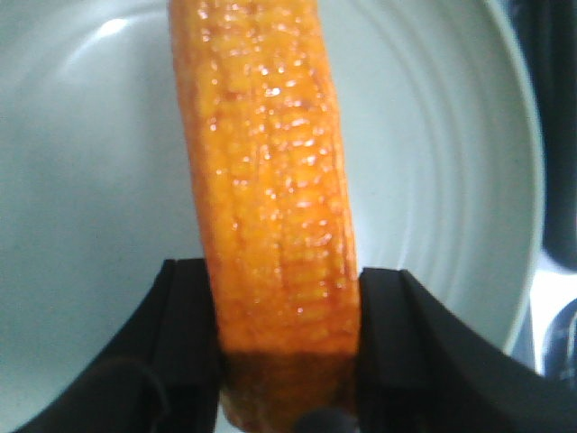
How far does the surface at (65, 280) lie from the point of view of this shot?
128 mm
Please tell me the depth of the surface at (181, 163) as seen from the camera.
134 mm
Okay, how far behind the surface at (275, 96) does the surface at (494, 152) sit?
54 mm
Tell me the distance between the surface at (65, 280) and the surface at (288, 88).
88 mm
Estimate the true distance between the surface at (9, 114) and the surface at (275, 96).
81 mm
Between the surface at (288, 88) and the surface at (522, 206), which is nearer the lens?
the surface at (288, 88)
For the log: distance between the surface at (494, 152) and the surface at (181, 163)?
97 mm
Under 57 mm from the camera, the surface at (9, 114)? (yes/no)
no
